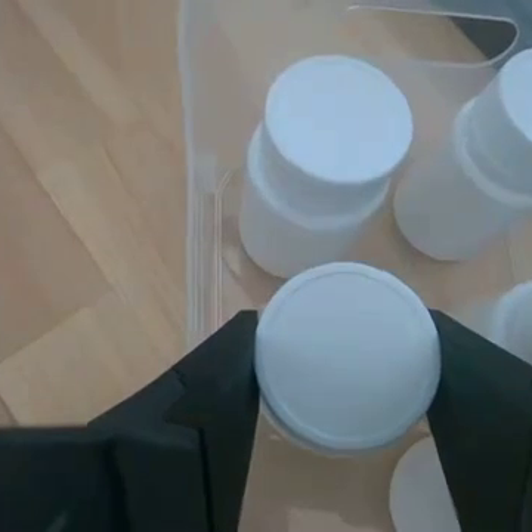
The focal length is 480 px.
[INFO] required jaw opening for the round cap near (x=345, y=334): 0.034 m
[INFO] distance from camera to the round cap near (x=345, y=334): 0.092 m
